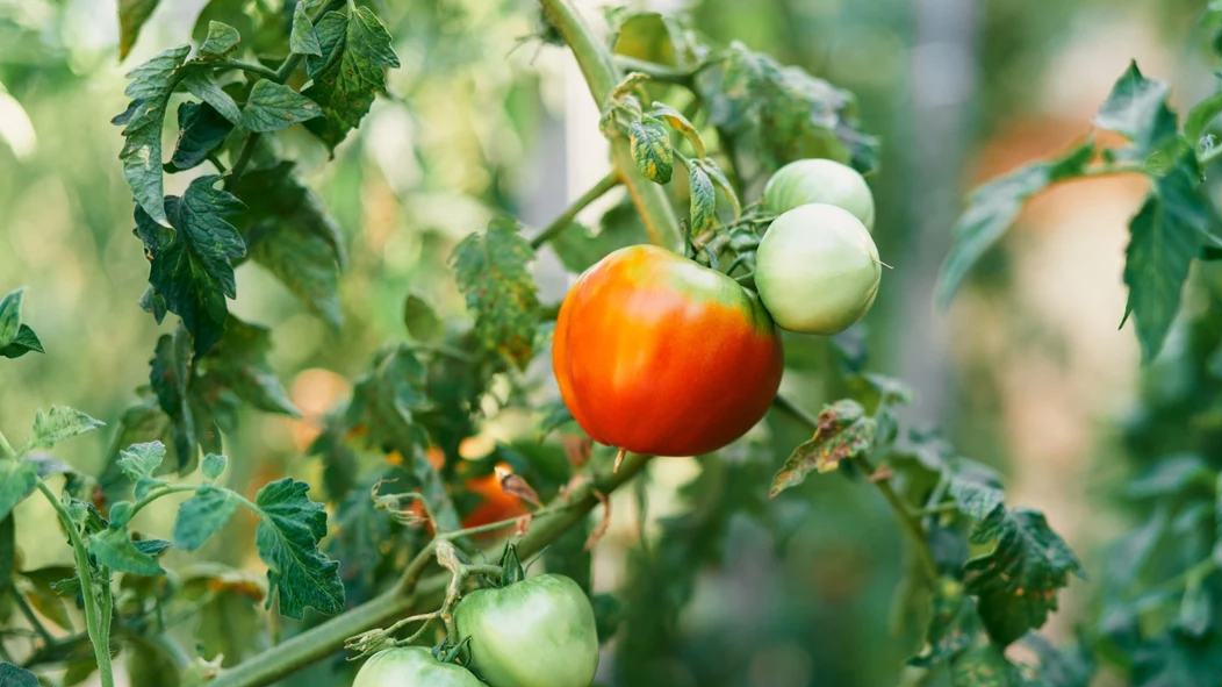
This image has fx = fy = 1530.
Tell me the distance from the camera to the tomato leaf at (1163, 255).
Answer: 20.2 inches
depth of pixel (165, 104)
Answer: 20.8 inches
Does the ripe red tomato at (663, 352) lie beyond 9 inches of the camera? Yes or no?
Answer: yes
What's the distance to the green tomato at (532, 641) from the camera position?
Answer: 20.4 inches
